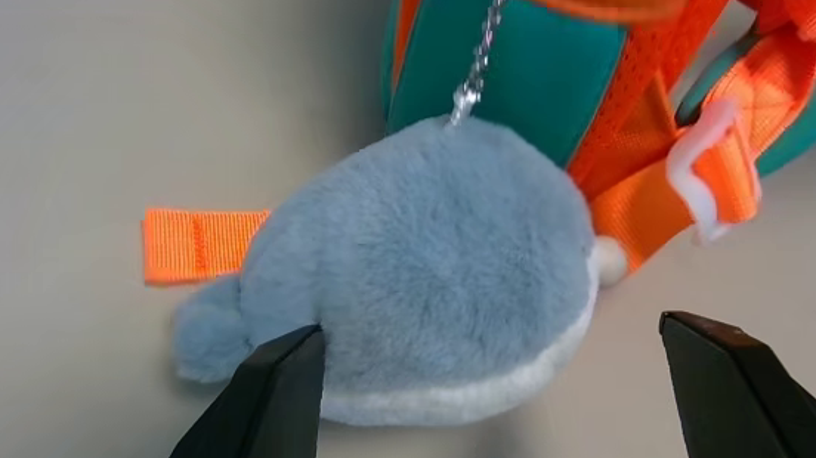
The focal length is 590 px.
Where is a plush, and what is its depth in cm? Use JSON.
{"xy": [444, 256], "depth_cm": 11.9}
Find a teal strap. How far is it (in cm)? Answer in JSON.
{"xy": [552, 67], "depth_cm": 14.2}
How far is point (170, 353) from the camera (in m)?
0.16
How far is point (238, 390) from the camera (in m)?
0.09
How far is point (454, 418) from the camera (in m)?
0.13
